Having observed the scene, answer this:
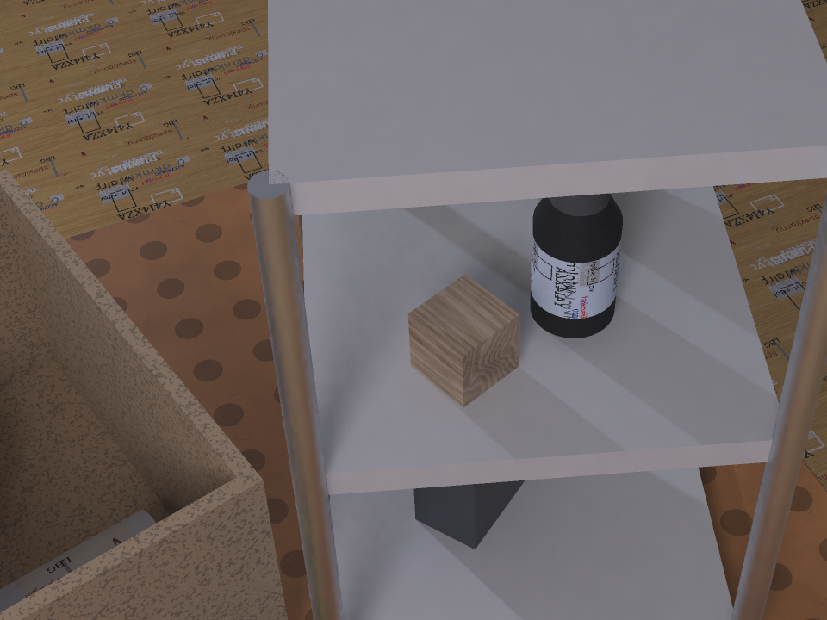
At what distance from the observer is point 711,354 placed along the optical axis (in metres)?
0.770

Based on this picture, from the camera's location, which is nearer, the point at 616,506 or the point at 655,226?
the point at 655,226

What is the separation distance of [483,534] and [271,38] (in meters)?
0.382

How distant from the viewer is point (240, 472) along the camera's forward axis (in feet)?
2.533

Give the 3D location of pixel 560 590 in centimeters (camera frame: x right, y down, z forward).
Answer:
(8.7, 16.6, 89.6)

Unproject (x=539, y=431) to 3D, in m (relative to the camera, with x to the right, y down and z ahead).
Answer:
(0.062, 0.059, 0.740)

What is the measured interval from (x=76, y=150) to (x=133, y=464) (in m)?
1.468

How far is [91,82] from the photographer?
2.484 meters

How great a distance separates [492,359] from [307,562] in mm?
142

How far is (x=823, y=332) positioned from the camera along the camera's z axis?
0.664 m

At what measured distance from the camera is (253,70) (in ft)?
8.176

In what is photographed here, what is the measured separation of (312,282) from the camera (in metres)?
0.814

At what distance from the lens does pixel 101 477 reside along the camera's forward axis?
38.66 inches

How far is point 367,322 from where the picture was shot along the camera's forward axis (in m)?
0.793

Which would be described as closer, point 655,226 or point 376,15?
point 376,15

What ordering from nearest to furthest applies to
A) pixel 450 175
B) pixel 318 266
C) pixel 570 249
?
pixel 450 175 < pixel 570 249 < pixel 318 266

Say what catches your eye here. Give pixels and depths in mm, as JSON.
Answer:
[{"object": "bottle", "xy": [575, 263], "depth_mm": 741}]

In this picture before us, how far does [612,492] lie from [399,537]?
136 millimetres
